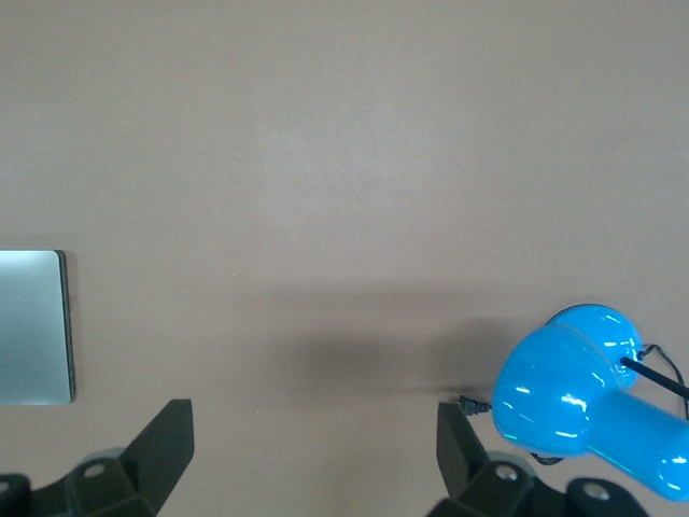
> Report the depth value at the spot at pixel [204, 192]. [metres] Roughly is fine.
0.54
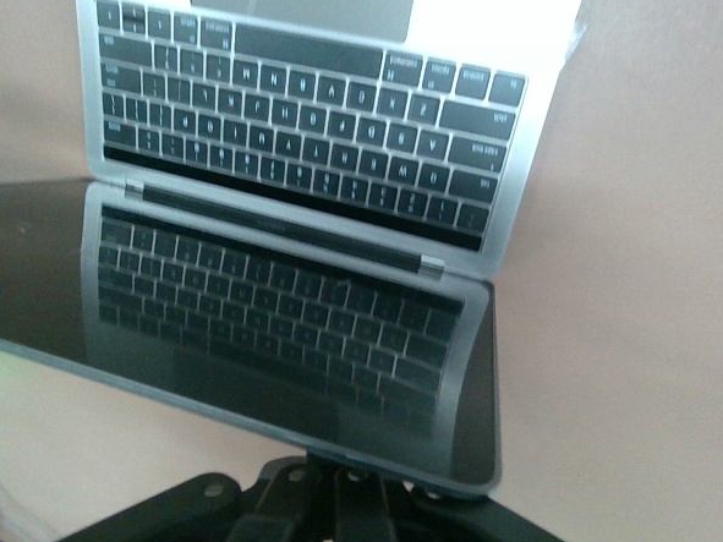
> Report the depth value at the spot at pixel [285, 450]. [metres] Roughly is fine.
0.40
